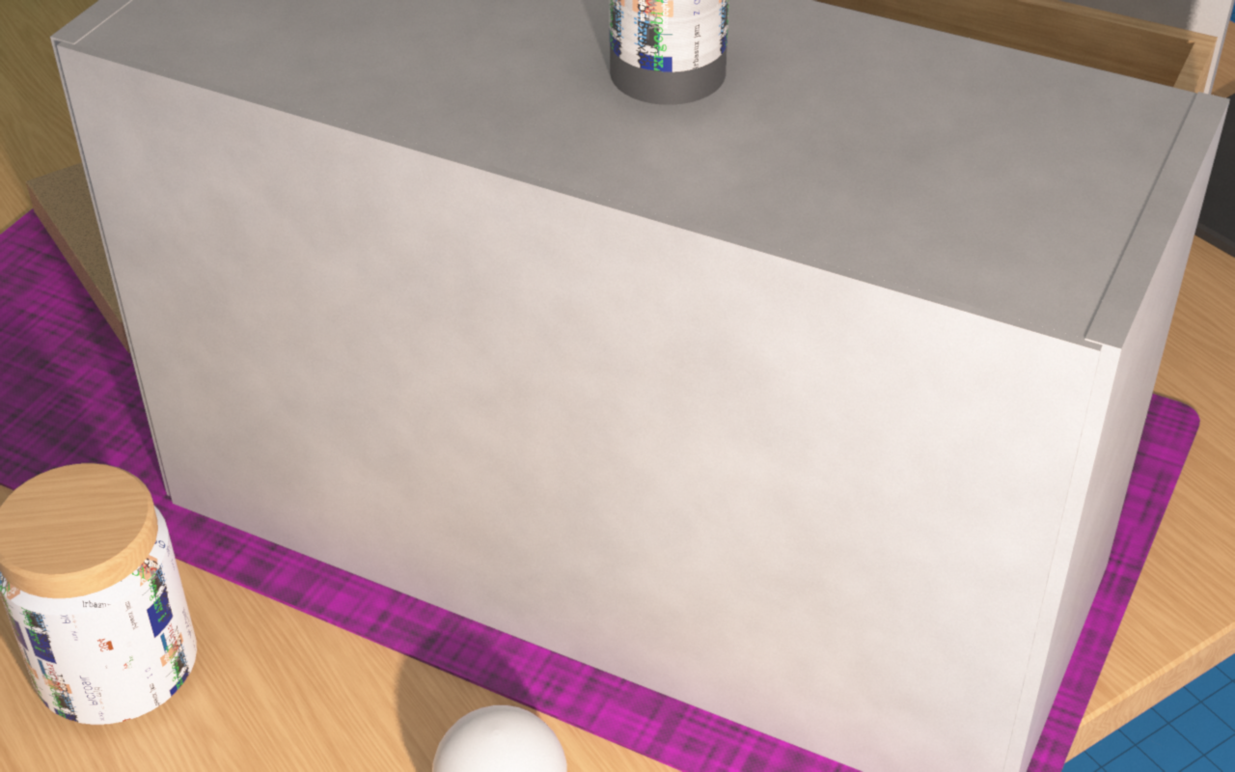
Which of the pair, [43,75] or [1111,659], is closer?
[1111,659]

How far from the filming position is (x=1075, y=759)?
1.557 meters

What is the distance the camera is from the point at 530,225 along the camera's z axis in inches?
26.42

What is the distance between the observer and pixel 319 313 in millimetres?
761

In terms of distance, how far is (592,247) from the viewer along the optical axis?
663 mm

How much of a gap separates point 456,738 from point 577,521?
0.104 m

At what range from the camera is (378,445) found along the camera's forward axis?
2.627ft

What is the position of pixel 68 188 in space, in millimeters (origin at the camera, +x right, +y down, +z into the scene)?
(-325, -117, 1069)

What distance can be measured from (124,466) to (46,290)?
0.526ft

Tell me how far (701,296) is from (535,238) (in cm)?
6.8

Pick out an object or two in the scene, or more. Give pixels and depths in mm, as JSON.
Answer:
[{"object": "jar", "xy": [95, 593], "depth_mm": 758}]

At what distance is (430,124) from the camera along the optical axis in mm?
687

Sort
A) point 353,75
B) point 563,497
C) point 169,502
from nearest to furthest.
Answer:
point 353,75, point 563,497, point 169,502

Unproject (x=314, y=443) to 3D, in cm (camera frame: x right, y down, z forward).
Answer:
(-13.8, 2.6, 82.2)

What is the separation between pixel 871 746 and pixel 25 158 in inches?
26.46

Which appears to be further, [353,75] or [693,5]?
[353,75]

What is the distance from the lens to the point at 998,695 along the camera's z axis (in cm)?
71.7

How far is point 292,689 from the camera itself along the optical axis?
82.7 centimetres
